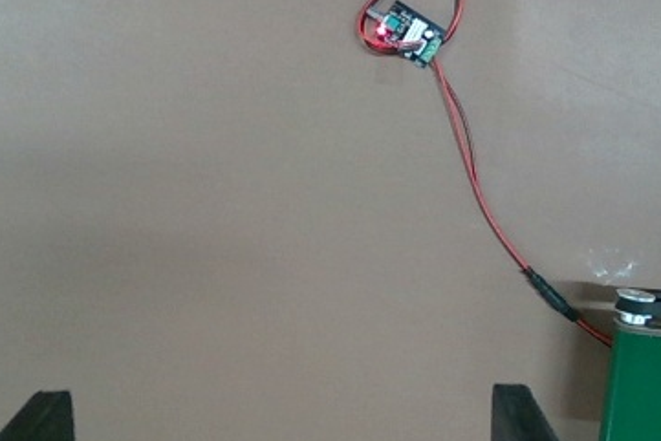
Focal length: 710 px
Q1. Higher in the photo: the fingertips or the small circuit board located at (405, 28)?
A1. In the photo, the small circuit board located at (405, 28) appears higher than the fingertips.

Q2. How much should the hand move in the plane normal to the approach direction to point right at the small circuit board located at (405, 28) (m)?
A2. Move 0.068 m right and 0.112 m up.

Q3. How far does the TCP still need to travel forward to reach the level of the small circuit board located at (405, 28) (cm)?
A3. 41.4 cm along the approach axis.

